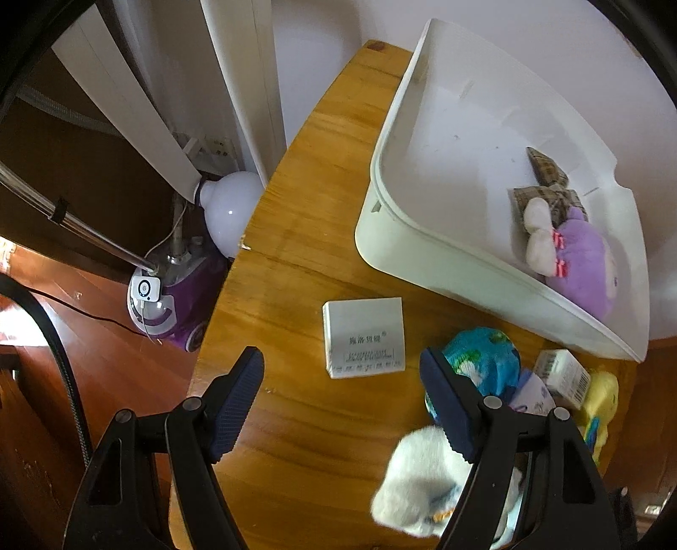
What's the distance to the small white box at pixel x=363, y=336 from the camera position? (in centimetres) Close to 12.8 centimetres.
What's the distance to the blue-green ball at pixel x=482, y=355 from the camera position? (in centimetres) Close to 13.1 centimetres.
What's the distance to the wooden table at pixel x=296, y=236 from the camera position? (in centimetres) Close to 15.6 centimetres.
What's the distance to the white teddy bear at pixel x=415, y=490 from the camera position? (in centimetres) Close to 10.1 centimetres.
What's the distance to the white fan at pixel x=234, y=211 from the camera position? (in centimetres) Close to 47.2 centimetres.
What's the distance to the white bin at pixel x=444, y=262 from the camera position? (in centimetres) Close to 10.2 centimetres.
